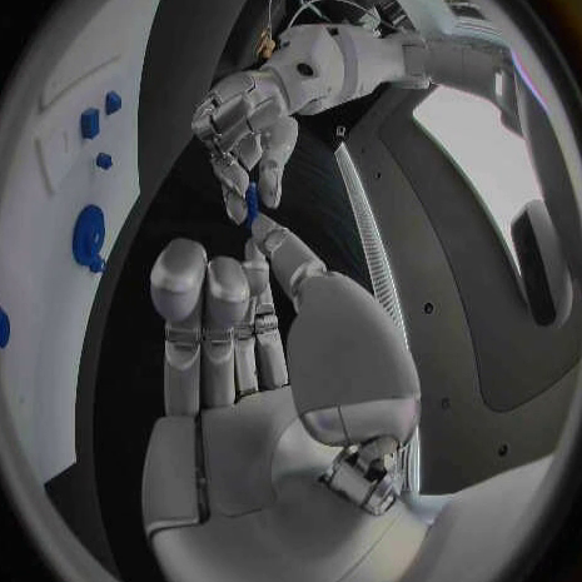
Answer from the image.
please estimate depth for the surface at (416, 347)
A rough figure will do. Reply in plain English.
From the viewpoint of this photo, the surface at (416, 347) is 1.2 m away.
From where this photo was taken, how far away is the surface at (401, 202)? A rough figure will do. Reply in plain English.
The depth of the surface at (401, 202) is 1.5 m.
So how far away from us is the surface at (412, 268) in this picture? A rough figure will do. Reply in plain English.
In camera coordinates, the surface at (412, 268) has a depth of 1.3 m.
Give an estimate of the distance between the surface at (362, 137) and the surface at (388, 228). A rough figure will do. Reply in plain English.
The real-world distance between the surface at (362, 137) and the surface at (388, 228) is approximately 1.4 m.
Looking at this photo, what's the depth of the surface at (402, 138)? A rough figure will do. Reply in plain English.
In this image, the depth of the surface at (402, 138) is roughly 1.5 m.
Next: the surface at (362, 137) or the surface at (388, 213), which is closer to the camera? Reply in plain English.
Of the surface at (388, 213) and the surface at (362, 137), the one nearer the lens is the surface at (388, 213).
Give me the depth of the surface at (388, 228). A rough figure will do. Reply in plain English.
Along the camera's viewing axis, the surface at (388, 228) is 1.6 m out.
